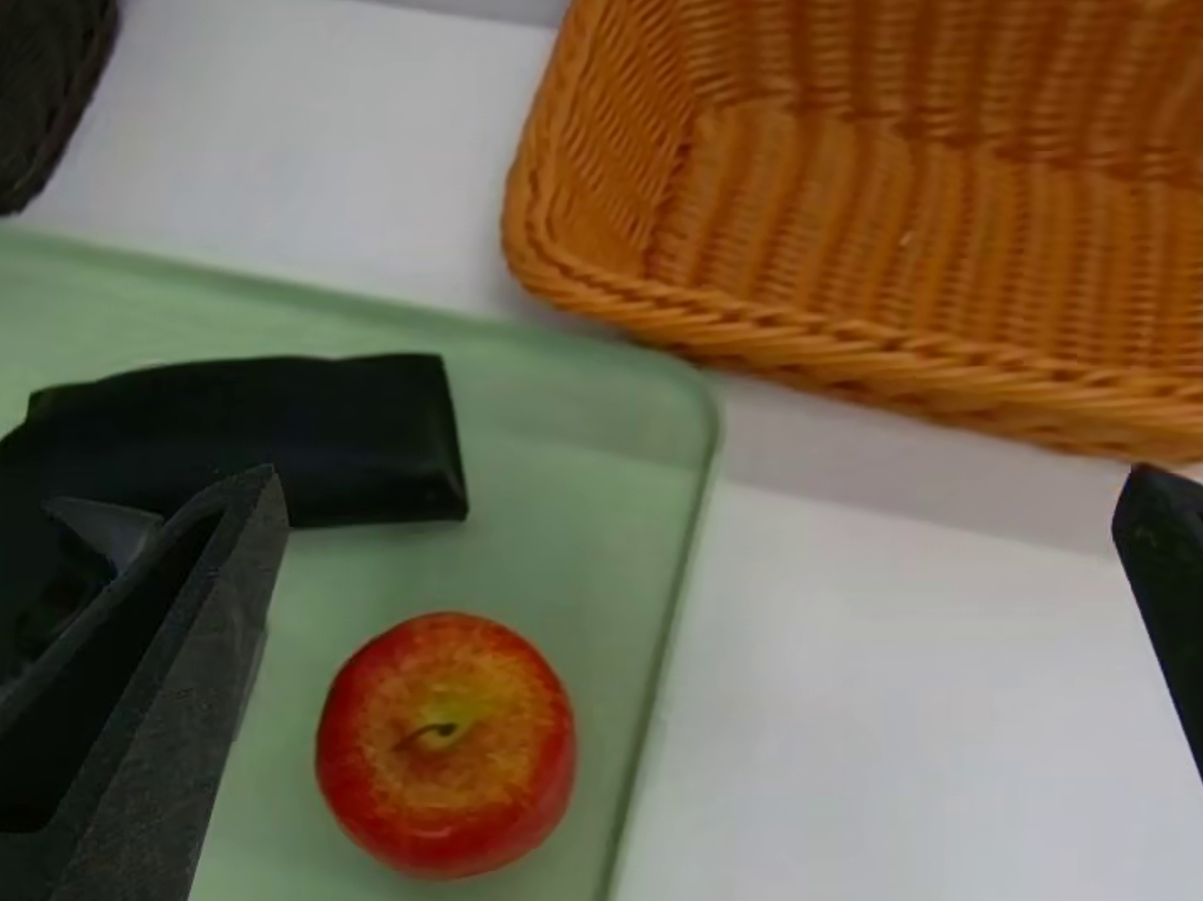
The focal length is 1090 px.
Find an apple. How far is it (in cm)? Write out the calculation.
Position in the image: (448, 747)
Edges: (445, 613), (445, 878)
Size in pixels = 878 - 613 = 265 px
True size ≈ 7.5 cm
Depth = focal length * true size / size in pixels = 1090 * 7.5 / 265 = 30.8 cm
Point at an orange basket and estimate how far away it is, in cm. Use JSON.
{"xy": [1007, 185], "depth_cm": 44.3}
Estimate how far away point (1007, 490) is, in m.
0.41
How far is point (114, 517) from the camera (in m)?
0.30
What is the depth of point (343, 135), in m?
0.48
